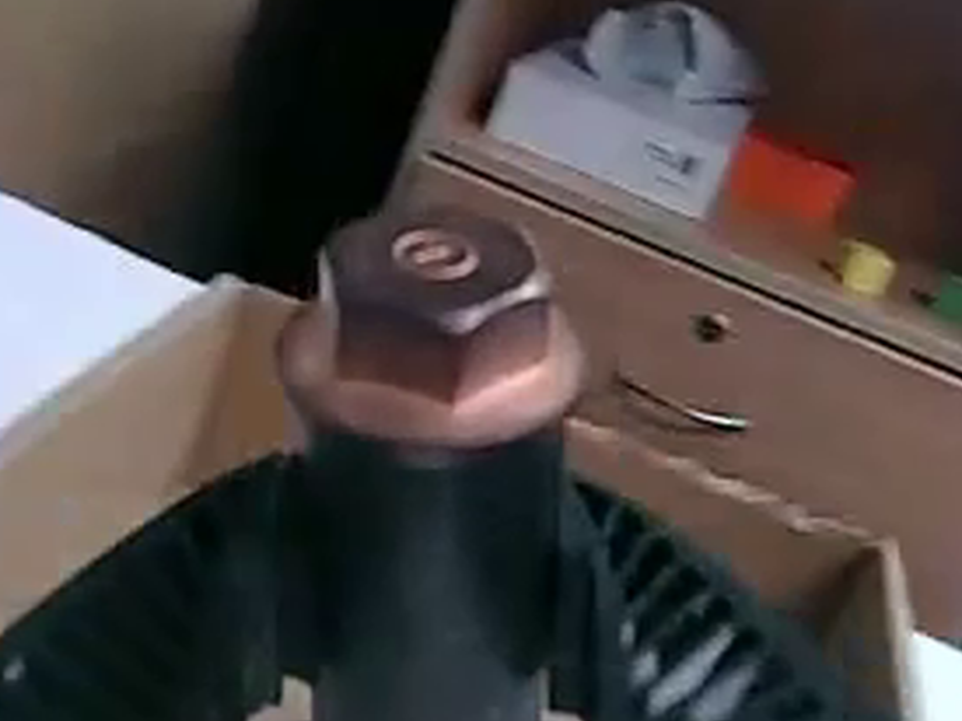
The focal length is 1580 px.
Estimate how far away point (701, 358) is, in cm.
102.8
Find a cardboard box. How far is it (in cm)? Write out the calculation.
Location: (666, 148)
Edges: (509, 76), (725, 166)
Span in pixels = √((725 − 509)² + (166 − 76)²) = 234 px
Actual span ≈ 16.0 cm
Depth = focal length × actual span / span in pixels = 1580 × 16.0 / 234 = 108.0 cm
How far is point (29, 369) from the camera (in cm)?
36.8
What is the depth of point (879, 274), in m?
1.053
